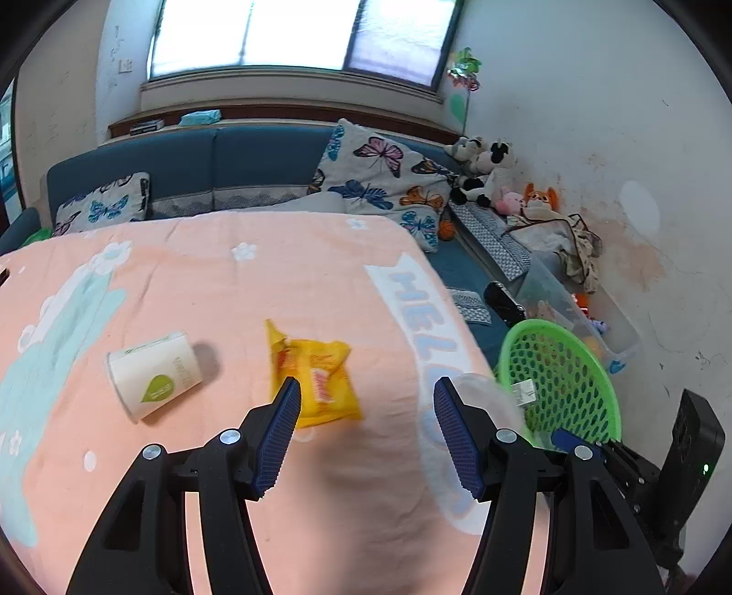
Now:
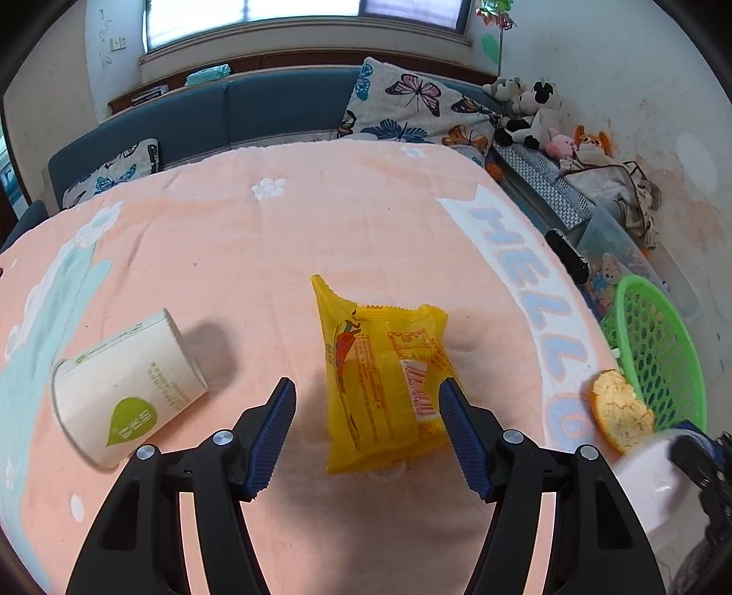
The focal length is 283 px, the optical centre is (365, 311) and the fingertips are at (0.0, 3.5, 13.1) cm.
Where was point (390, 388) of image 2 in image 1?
[305, 385]
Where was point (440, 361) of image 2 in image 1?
[340, 373]
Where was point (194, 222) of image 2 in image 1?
[191, 272]
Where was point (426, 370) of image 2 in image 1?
[328, 376]
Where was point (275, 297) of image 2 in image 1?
[243, 331]
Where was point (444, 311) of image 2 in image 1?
[349, 345]
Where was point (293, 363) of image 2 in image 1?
[254, 370]
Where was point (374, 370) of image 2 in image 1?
[297, 373]
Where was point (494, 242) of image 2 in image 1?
[402, 299]
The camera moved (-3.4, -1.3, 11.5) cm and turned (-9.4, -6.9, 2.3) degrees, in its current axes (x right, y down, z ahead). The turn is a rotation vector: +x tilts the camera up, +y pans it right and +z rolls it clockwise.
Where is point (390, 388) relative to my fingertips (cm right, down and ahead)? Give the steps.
Same point in image 1: (305, 385)
Lens distortion: small
Corrected for the turn = (305, 385) rotated by (9.4, 6.9, -2.3) degrees = (343, 338)
Parallax in y = 338 - 388 = -50 px
Pixels from centre = 338 - 311 = 27 px
Depth = (focal length × move down - pixels from centre × move ahead) / parallax = (283 × (-1.3) - 27 × 11.5) / (-50) = (-367.9 - 310.5) / (-50) = -678.4 / (-50) = 13.6 cm
Right of the camera = (x - centre x) × depth / focal length = (390 - 365) × 13.6 / 283 = 1.2 cm
Down from the camera = (y - centre y) × depth / focal length = (388 - 311) × 13.6 / 283 = 3.7 cm
Offset = (right, down, depth) - fingertips = (1.2, 3.7, 13.6) - (0.0, 3.5, 13.1) = (1.2, 0.2, 0.5) cm
Would the fingertips close on that exact spot? yes
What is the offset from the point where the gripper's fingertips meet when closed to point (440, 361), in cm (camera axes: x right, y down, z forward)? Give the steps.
Same point in image 1: (340, 373)
Lens distortion: too large to triangulate
Depth by eye ≈ 15.0 cm
Right of the camera ≈ 4.2 cm
Down from the camera ≈ 2.8 cm
Offset = (right, down, depth) - fingertips = (4.2, 2.8, 15.0) - (0.0, 3.5, 13.1) = (4.2, -0.7, 1.9) cm
Would the fingertips close on that exact spot? no
